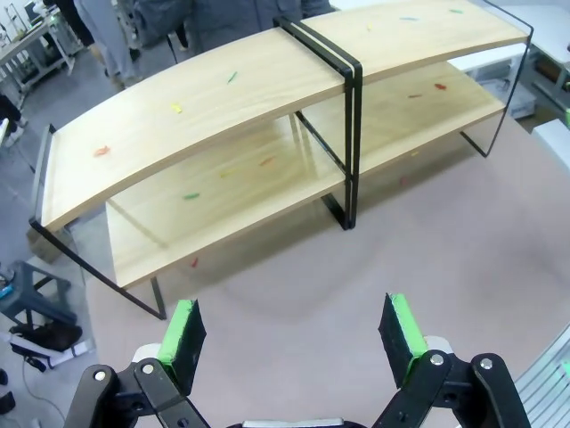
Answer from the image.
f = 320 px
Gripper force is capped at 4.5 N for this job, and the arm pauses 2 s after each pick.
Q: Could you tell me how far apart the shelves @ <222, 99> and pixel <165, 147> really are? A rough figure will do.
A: roughly 9cm
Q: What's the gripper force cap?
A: 4.5 N
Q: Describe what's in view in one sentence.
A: Two low wooden shelf units with black metal frames stand side by side on a pinkish-beige surface, with small colored bits scattered on them, a gripper in front and a workshop-like room behind.
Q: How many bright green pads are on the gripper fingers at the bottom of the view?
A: There are two, one on each finger.
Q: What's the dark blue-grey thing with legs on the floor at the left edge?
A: It looks like a small stool.
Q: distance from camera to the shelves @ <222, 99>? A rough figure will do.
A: roughly 36cm
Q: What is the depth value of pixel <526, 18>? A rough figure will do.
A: roughly 134cm
